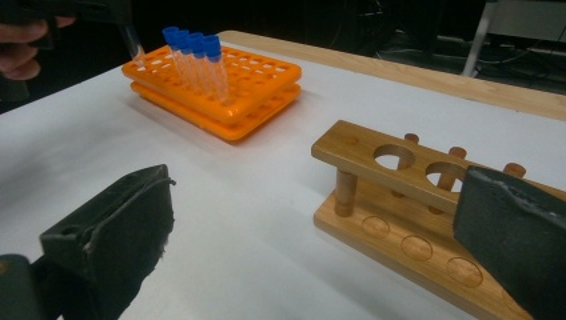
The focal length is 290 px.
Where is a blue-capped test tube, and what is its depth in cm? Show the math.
Pixel: (211, 40)
Opposite edges: (209, 36), (223, 102)
Apparent span = √((223 − 209)² + (102 − 36)²) = 67 px
Actual span ≈ 6.2 cm
Depth = focal length × actual span / apparent span = 290 × 6.2 / 67 = 26.8 cm
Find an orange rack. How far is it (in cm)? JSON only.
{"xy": [264, 90], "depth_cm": 31.7}
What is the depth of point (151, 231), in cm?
7.6
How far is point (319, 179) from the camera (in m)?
0.275
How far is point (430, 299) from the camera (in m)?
0.186
